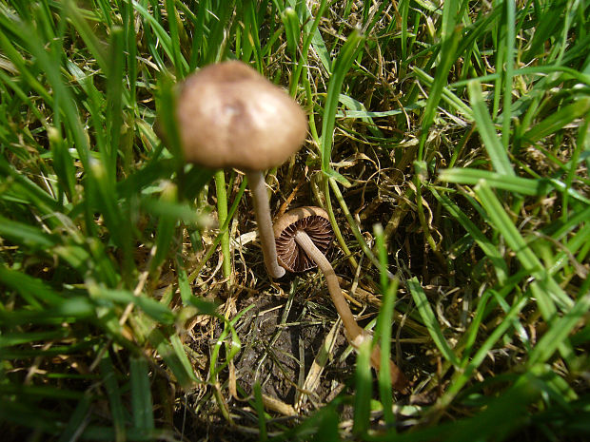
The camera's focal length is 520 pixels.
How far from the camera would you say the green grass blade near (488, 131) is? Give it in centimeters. 10.5 cm
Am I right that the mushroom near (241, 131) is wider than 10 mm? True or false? true
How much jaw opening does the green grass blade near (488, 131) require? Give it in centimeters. 0.3 cm
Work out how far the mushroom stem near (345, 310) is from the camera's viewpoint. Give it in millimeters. 125 mm
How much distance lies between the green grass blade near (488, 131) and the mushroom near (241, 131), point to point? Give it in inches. 2.1 in
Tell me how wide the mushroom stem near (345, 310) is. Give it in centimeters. 0.3 cm
